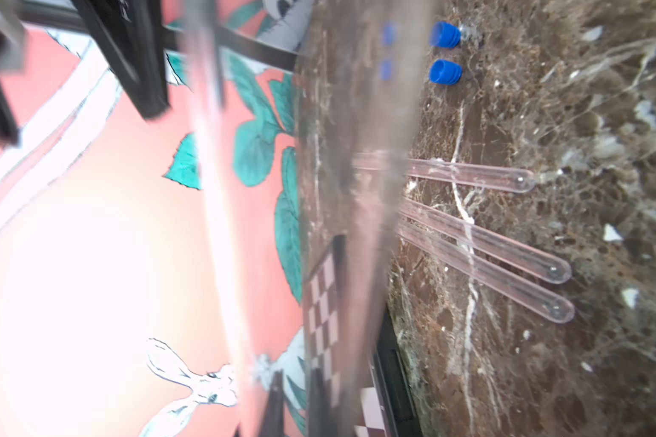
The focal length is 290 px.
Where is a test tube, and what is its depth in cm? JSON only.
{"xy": [535, 262], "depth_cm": 16.8}
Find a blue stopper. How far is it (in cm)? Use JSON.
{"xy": [445, 72], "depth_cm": 22.1}
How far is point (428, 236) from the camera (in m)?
0.254
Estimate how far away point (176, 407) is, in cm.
48.4
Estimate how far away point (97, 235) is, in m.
0.525
